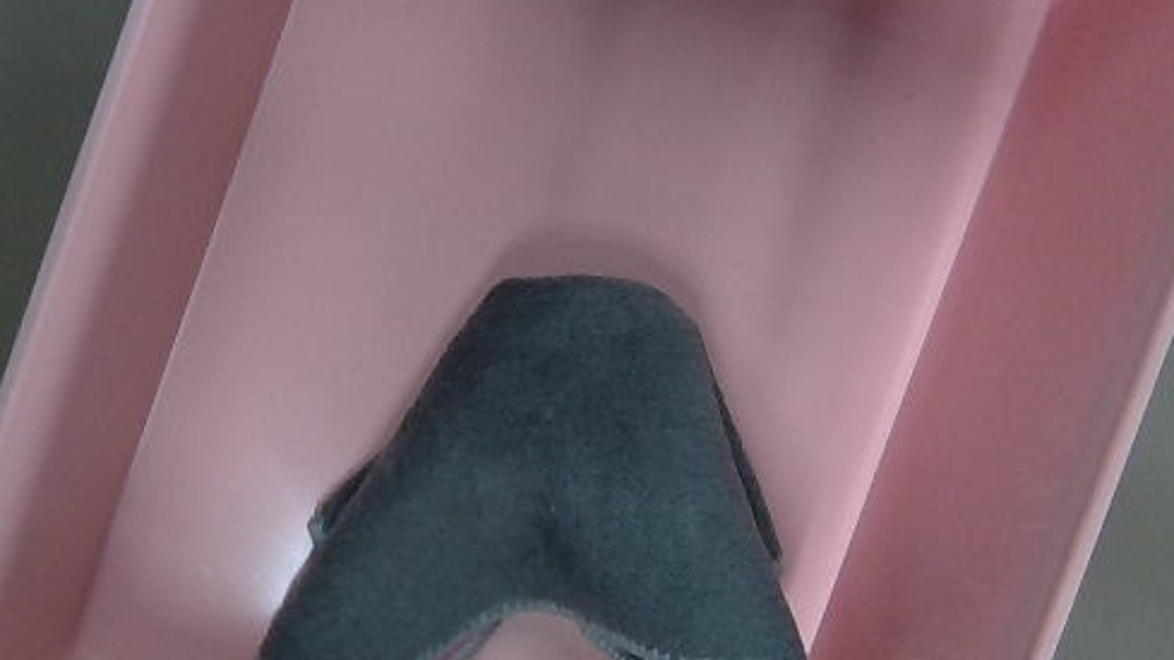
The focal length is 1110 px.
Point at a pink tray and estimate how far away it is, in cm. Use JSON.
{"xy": [858, 51], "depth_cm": 34.6}
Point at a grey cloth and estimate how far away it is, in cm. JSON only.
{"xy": [562, 471], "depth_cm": 29.5}
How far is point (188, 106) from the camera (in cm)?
28.1
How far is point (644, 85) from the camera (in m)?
0.34
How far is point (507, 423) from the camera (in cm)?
30.2
